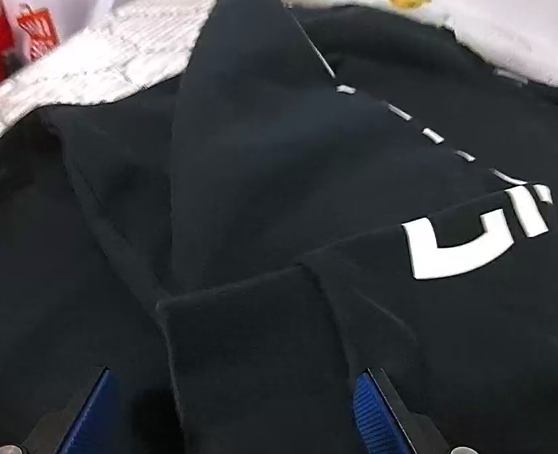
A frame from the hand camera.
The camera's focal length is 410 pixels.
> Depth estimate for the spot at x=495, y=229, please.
15.9 centimetres
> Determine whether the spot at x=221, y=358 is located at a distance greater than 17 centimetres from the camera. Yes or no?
No
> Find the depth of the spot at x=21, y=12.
40.2 centimetres
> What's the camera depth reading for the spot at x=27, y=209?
15.9 centimetres
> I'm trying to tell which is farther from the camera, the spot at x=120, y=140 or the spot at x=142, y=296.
The spot at x=120, y=140
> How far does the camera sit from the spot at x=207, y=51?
21.8 centimetres
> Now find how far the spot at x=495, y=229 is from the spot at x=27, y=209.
20.4 centimetres
